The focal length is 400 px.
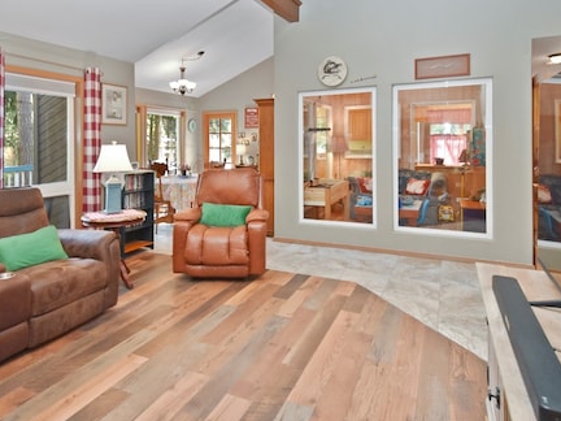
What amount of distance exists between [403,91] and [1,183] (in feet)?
14.1

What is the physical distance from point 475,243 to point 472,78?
177 centimetres

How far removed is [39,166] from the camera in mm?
4322

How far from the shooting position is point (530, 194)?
168 inches

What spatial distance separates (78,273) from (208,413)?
1.40 meters

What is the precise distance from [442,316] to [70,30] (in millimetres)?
4330

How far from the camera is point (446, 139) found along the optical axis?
467cm

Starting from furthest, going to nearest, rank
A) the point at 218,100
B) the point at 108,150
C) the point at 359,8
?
1. the point at 218,100
2. the point at 359,8
3. the point at 108,150

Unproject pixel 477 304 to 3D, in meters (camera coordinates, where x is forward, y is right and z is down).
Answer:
(3.28, 1.55, 0.74)

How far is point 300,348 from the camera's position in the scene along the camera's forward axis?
8.26 ft

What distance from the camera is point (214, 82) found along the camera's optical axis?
29.3 ft

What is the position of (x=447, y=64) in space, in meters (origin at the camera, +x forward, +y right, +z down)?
(4.45, 1.80, -1.59)

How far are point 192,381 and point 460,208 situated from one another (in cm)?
368

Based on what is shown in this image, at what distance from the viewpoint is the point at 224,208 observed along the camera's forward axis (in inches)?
161

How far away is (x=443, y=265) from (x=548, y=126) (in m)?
2.79

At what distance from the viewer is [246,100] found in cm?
912

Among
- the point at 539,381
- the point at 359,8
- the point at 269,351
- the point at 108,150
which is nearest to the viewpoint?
the point at 539,381

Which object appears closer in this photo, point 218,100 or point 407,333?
point 407,333

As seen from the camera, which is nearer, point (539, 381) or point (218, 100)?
point (539, 381)

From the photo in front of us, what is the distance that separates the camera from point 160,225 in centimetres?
655

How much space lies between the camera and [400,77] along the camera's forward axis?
4.66 meters

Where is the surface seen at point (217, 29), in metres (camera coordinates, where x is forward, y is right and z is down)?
(6.26, -1.00, -2.86)

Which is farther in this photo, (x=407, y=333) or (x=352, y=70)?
(x=352, y=70)
